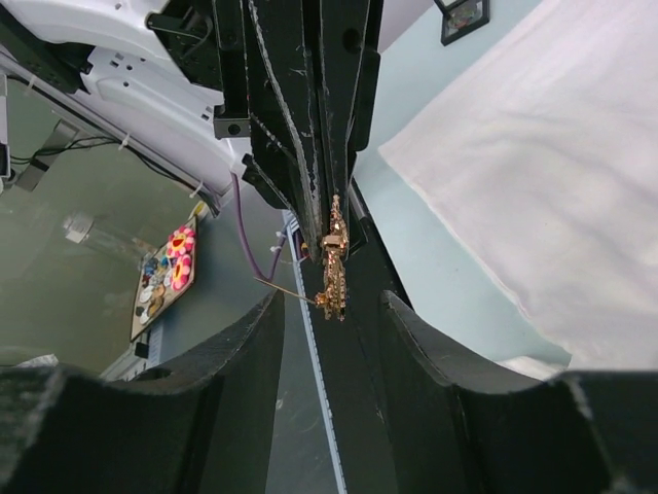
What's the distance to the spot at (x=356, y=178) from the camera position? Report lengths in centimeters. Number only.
58.7
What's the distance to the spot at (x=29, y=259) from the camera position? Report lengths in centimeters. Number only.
120.6
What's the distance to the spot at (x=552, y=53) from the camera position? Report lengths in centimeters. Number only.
44.3
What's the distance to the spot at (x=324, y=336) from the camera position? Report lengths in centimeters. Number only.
47.4
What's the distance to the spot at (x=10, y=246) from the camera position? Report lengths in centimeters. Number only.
115.8
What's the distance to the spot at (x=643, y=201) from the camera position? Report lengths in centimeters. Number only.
30.9
